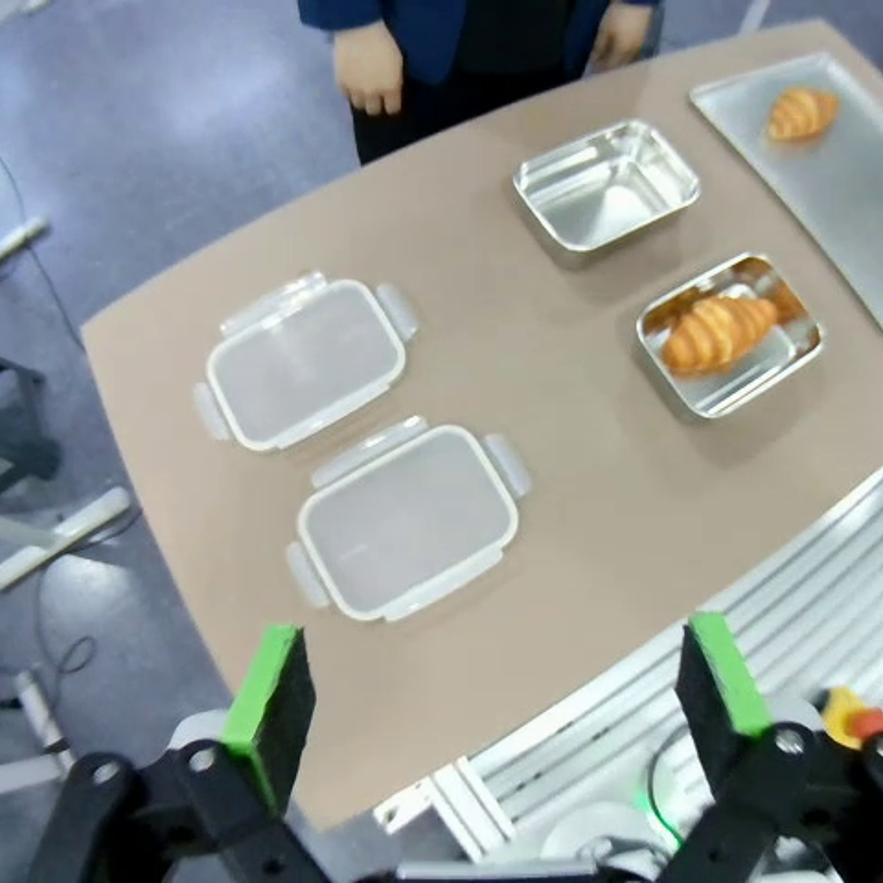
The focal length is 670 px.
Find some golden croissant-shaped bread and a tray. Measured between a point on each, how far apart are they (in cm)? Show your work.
Golden croissant-shaped bread: pixel (720, 330), depth ≈ 63.2 cm
Tray: pixel (858, 184), depth ≈ 75.4 cm
Offset in the image plane ≈ 35.3 cm
Depth offset = 75.4 − 63.2 = 12.2 cm
Straight-line distance = √(offset in the image plane² + depth offset²) = √(35.3² + 12.2²) = 37.3 cm
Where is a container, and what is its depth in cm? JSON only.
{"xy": [609, 184], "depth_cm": 72.8}
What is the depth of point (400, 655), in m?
0.586
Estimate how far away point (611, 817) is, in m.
0.654
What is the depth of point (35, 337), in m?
1.610
